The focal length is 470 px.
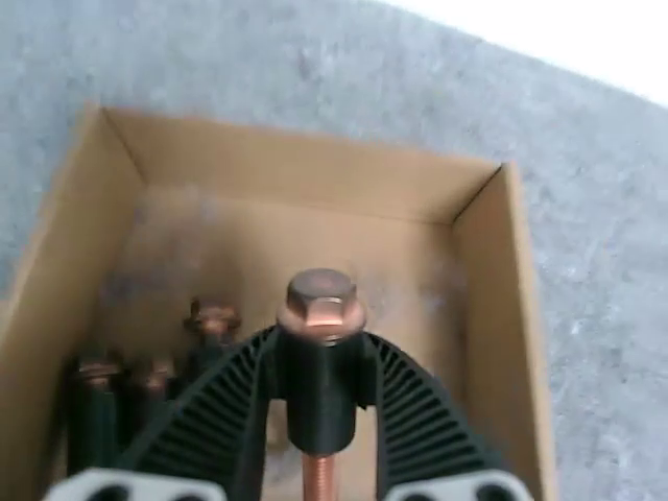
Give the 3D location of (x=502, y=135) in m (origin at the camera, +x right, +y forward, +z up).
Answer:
(0.087, 0.263, 0.065)

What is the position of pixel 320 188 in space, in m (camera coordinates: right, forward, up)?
(-0.011, 0.205, 0.027)

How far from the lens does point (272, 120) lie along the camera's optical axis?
0.800 ft

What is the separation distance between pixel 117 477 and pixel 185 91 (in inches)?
8.42

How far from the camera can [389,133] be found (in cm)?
25.1

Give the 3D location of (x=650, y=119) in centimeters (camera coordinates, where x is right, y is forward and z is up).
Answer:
(18.6, 28.8, 8.0)

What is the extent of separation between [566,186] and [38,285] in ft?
0.793

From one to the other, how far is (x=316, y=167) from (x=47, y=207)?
0.095 m

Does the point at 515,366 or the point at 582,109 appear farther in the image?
the point at 582,109

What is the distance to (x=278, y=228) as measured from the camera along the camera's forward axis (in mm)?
213

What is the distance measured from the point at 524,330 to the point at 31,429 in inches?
6.13

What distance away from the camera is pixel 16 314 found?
131 mm

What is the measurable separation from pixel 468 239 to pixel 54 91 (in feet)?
0.693

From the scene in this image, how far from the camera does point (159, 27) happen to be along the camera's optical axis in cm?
26.1

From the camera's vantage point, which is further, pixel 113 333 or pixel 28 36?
pixel 28 36

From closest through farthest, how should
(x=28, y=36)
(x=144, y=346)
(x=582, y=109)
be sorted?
1. (x=144, y=346)
2. (x=28, y=36)
3. (x=582, y=109)

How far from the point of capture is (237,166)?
19.4cm

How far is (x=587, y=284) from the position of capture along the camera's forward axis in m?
0.227

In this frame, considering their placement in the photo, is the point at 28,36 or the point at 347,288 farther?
the point at 28,36

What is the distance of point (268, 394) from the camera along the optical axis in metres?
0.111

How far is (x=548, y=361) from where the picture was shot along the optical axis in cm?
20.6

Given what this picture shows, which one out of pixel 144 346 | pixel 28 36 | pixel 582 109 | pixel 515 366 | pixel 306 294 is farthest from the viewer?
pixel 582 109

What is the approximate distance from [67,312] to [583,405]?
20.2 centimetres
